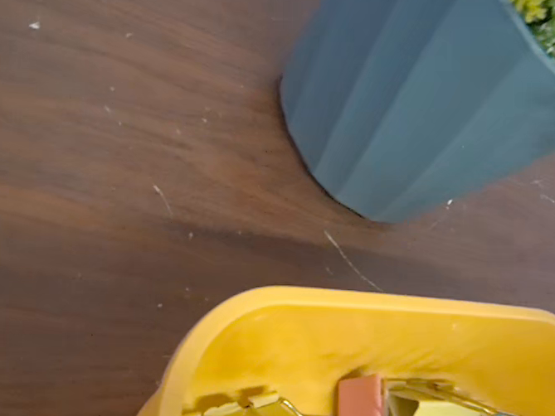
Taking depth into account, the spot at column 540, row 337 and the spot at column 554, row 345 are 0.9cm apart.
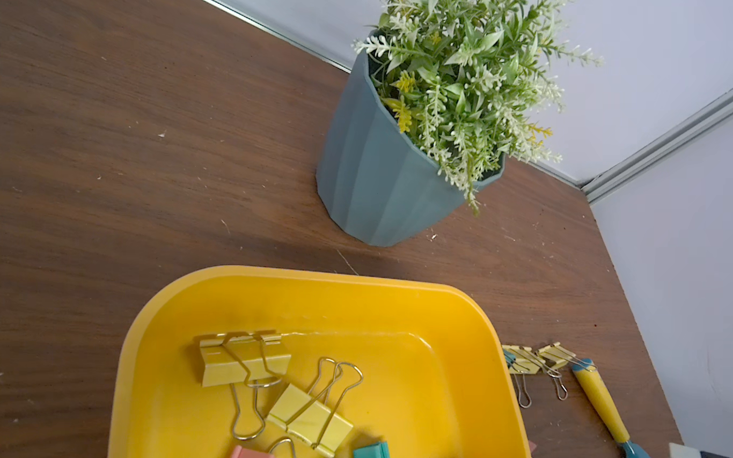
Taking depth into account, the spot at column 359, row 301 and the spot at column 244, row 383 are 8.9cm apart.
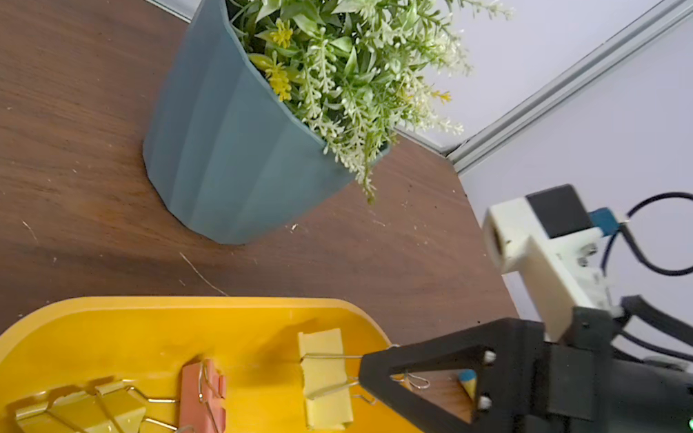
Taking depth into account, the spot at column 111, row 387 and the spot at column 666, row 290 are 67.4cm apart.
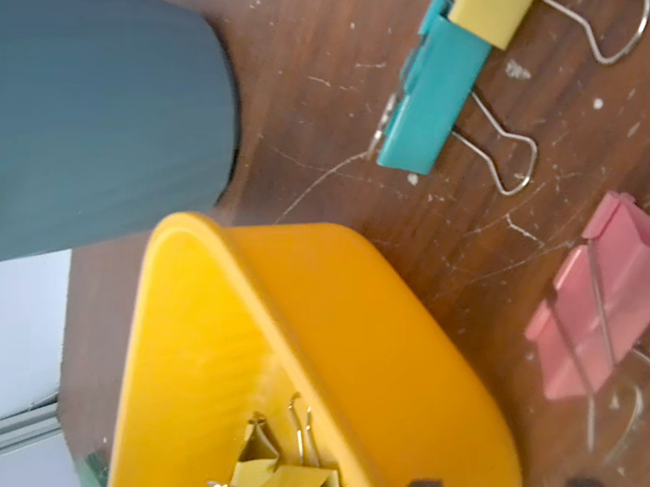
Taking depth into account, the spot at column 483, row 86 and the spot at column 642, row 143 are 5.9cm apart.
